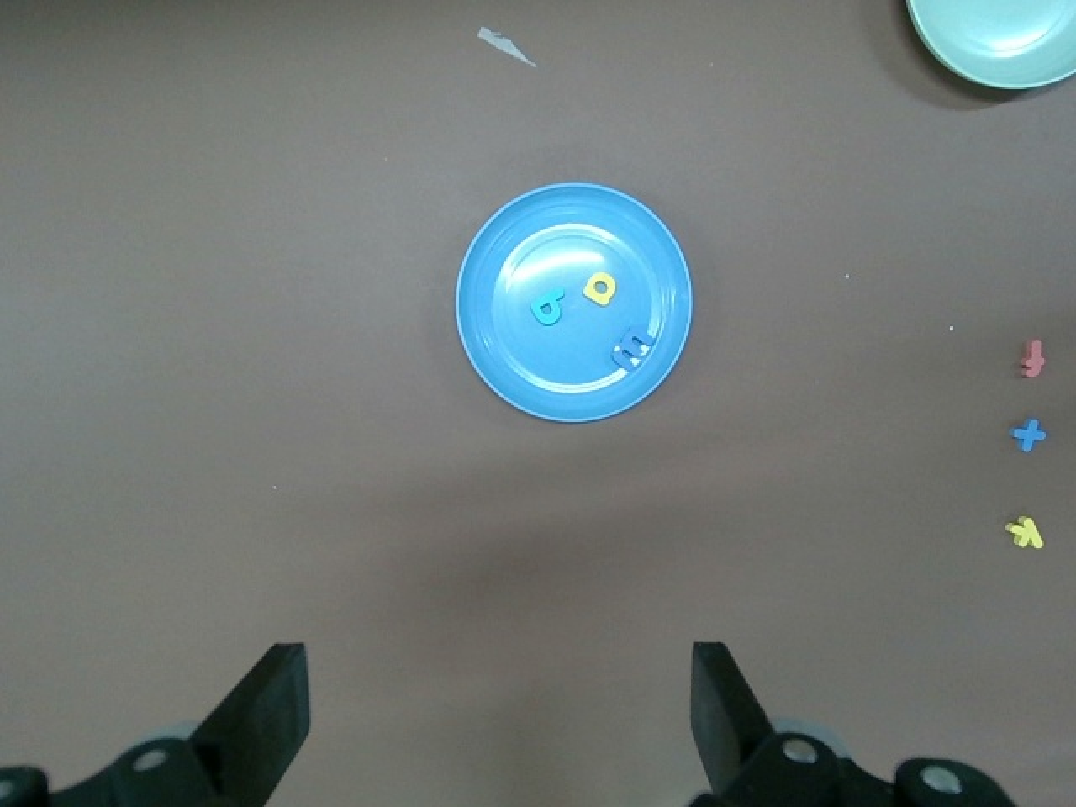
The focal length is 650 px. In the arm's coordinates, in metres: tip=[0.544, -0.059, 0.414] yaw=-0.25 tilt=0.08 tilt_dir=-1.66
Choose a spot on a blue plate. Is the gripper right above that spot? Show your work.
Blue plate: at (574, 293)
Going straight down, the gripper lands at: (525, 406)
Offset right in the image ≈ 0.044 m
Offset up in the image ≈ 0.095 m
Image right, in the arm's axes = (cos(yaw), sin(yaw)) = (cos(-0.25), sin(-0.25)) = (0.969, -0.247)
Image up, in the arm's axes = (-sin(yaw), cos(yaw)) = (0.247, 0.969)
Move = offset right × image right + offset up × image up = 0.044 × (0.969, -0.247) + 0.095 × (0.247, 0.969) = (0.066, 0.081) m
Goal = tip + move = (0.544, -0.059) + (0.066, 0.081) = (0.610, 0.022) m
Distance to move = √(0.066² + 0.081²) = 0.104 m
Lined up (within 0.02 m)? 0.104 ≥ 0.02, so no
